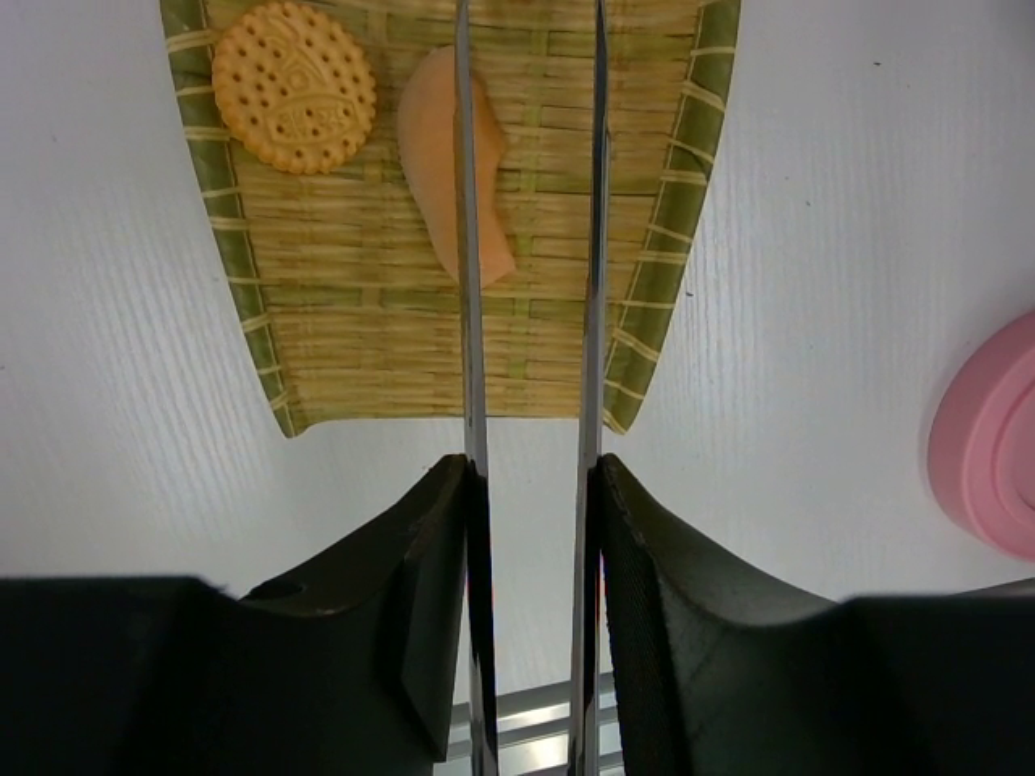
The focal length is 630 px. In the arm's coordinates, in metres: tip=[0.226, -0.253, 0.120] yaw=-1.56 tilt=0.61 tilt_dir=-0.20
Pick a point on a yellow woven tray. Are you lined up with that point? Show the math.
Yellow woven tray: at (346, 299)
Going straight down, the gripper lands at: (500, 379)
Error right in the image: about -0.052 m
Error up in the image: about 0.031 m
Image right, in the arm's axes = (cos(yaw), sin(yaw)) = (cos(-1.56), sin(-1.56)) = (0.011, -1.000)
Image up, in the arm's axes = (-sin(yaw), cos(yaw)) = (1.000, 0.011)
Move = error right * image right + error up * image up = -0.052 * (0.011, -1.000) + 0.031 * (1.000, 0.011) = (0.030, 0.052) m
New position = tip + move = (0.226, -0.253) + (0.030, 0.052) = (0.256, -0.201) m
Length of the move = sqrt(0.030^2 + 0.052^2) = 0.060 m
Lined up (within 0.02 m)? 0.060 >= 0.02, so no
